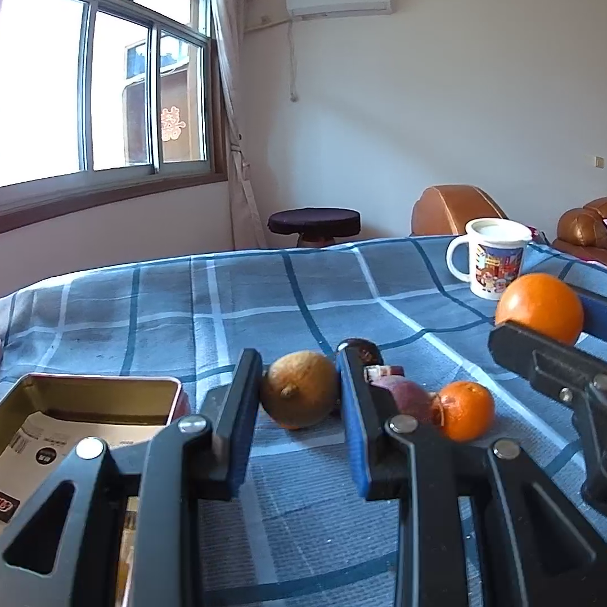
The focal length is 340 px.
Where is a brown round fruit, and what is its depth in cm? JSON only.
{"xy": [300, 388], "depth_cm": 10.1}
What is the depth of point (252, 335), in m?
0.362
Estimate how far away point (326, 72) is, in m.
2.247
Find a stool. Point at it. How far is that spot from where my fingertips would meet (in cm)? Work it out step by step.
Where the fingertips would meet: pixel (297, 362), depth ≈ 13.1 cm
Stool: pixel (315, 225), depth ≈ 209.6 cm
Ahead = object depth − fingertip depth = 209.6 − 13.1 = 196.5 cm
Right of the fingertips ≈ 10.9 cm
Down from the fingertips ≈ -31.9 cm
Distance = √(ahead² + right² + down²) = √(196.5² + 10.9² + (-31.9)²) = 199.4 cm
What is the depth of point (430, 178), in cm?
230.4
